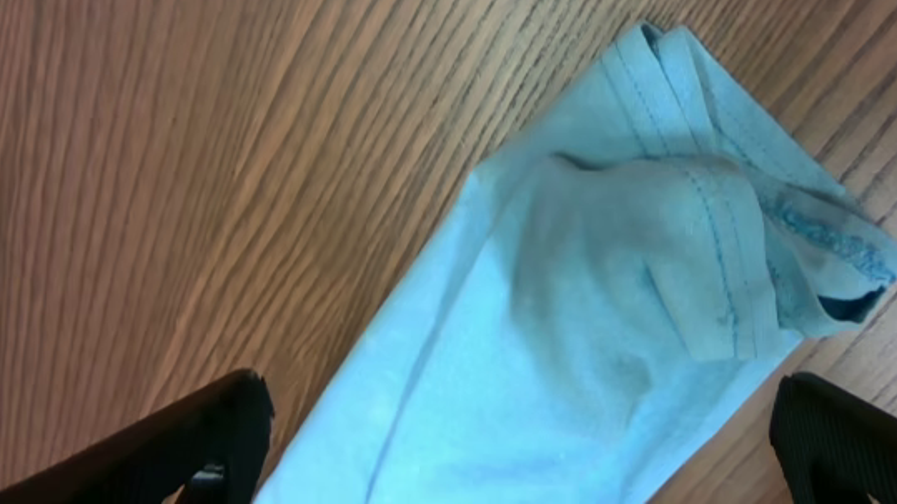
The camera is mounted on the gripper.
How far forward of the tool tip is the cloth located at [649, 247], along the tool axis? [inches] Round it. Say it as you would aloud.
Three inches.

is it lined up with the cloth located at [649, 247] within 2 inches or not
Yes.

